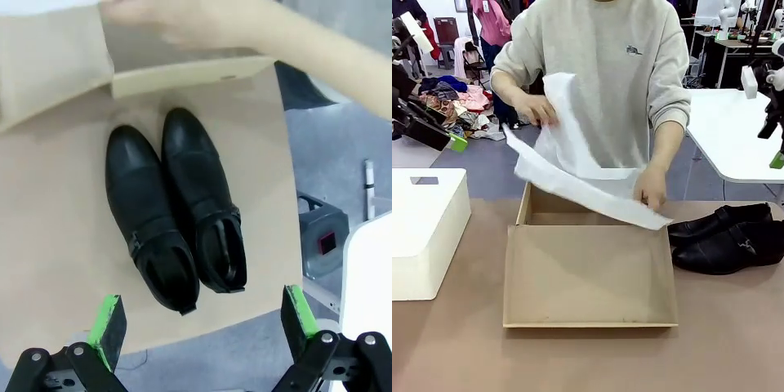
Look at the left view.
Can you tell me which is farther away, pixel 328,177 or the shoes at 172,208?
Pixel 328,177
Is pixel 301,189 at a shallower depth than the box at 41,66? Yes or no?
No
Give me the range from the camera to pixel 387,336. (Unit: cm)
63.3 centimetres
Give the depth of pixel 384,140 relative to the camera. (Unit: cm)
165.6 centimetres
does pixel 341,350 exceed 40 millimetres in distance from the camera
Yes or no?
Yes
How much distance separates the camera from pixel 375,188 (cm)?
167.3 centimetres
